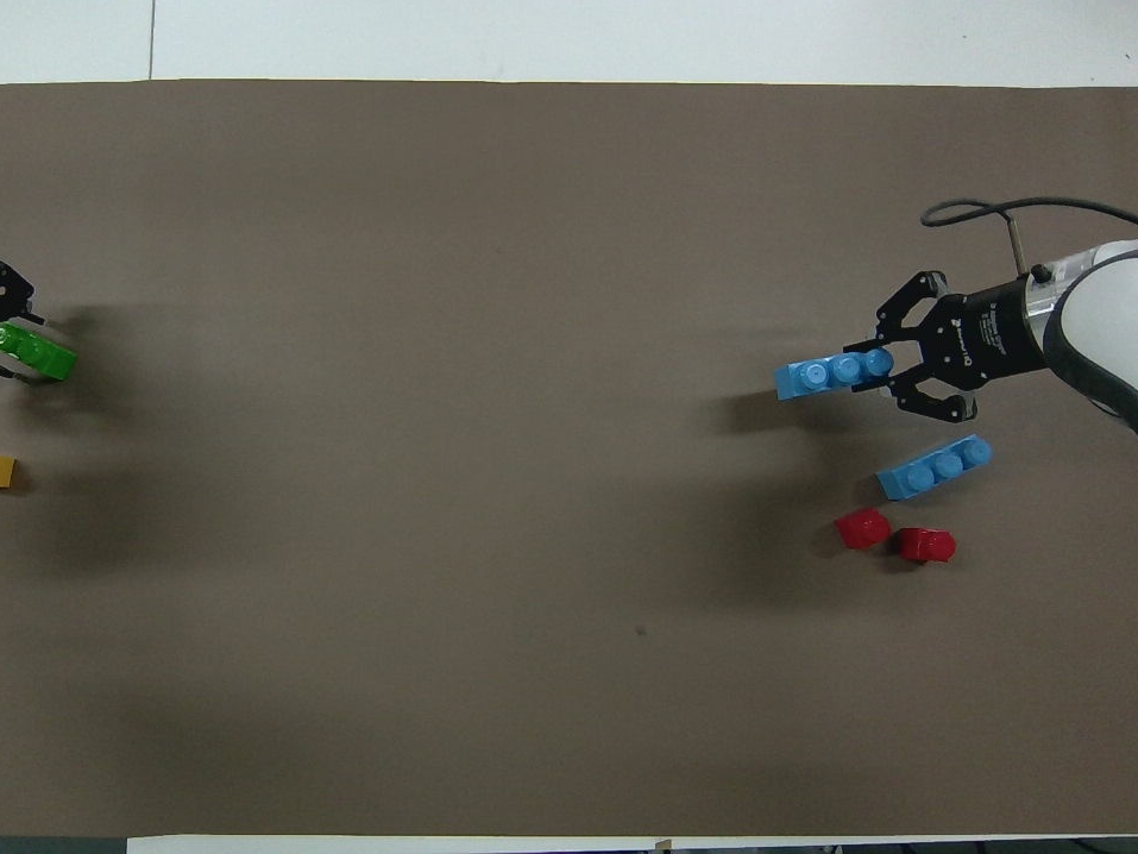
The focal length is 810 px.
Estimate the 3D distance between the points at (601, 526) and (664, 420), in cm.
13.0
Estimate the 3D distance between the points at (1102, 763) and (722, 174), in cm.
71.4
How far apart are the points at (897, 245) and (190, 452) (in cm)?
78.6
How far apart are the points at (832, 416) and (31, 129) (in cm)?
92.0
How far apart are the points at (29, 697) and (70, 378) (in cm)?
32.5
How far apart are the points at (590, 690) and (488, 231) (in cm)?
49.4
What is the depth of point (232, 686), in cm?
82.9
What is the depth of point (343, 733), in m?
0.82
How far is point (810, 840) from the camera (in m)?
0.81
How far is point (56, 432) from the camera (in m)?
0.85
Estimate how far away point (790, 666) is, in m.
0.83
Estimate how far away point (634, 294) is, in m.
0.88
